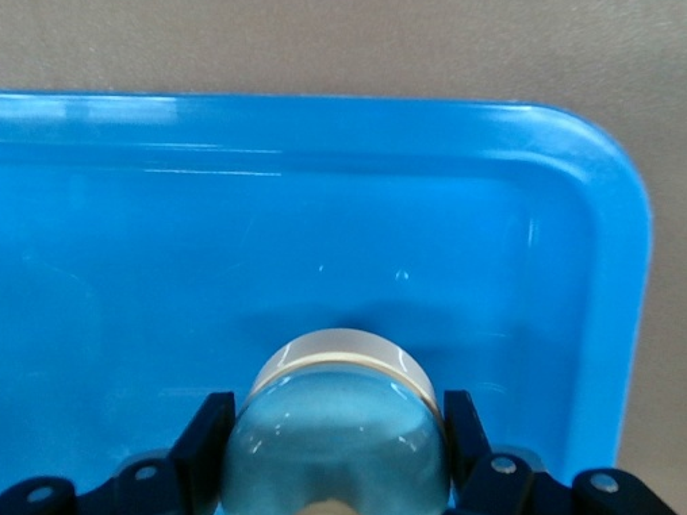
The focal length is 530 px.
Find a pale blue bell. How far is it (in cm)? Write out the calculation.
Location: (337, 437)
Opposite edges: (230, 436), (444, 436)
Apparent size = 444 - 230 = 214 px
True size ≈ 5.4 cm
Depth = focal length * true size / apparent size = 530 * 5.4 / 214 = 13.4 cm
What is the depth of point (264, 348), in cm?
18.0
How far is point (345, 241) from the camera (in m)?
0.17
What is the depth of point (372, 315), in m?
0.17
